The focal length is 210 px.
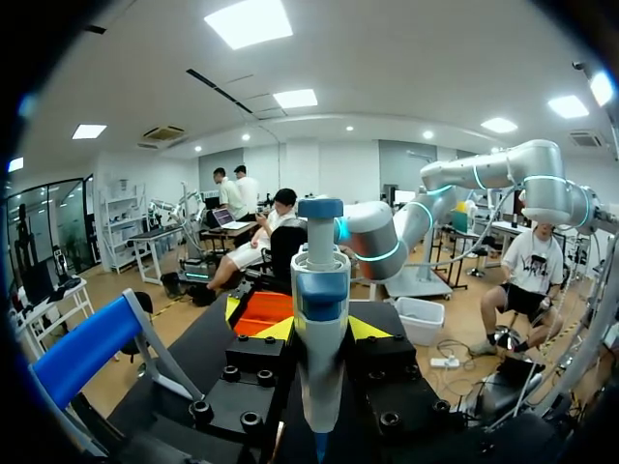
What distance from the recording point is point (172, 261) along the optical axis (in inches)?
134.61

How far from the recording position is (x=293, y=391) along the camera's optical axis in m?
0.360

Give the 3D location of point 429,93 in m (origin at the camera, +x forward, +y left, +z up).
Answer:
(2.023, -1.578, 2.115)

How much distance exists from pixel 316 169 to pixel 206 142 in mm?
2825

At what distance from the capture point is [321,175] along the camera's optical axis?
199.36 inches

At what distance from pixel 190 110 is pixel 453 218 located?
4077mm

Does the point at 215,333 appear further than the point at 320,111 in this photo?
No

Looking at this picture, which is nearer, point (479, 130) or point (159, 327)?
point (159, 327)

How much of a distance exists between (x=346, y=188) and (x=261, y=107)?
298.9 centimetres

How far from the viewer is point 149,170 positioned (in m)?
3.565

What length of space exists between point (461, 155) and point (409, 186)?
82.03 inches

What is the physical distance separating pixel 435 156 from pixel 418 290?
447.5 centimetres

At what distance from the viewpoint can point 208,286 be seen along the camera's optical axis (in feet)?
6.572

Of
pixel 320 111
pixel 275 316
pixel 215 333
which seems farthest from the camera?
pixel 320 111

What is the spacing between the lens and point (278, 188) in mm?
5296

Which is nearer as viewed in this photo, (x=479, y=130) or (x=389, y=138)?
(x=479, y=130)

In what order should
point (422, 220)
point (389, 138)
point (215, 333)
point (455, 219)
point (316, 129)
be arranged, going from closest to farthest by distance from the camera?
point (422, 220) < point (215, 333) < point (455, 219) < point (316, 129) < point (389, 138)

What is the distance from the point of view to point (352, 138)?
187.70 inches

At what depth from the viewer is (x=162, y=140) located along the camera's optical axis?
3039 millimetres

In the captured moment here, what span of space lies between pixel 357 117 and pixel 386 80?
1.273 metres

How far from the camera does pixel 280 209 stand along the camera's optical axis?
226.4 cm

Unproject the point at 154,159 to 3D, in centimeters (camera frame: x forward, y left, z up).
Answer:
(365.1, 418.3, 208.5)

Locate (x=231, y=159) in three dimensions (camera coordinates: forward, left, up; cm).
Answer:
(519.7, 250.6, 235.7)
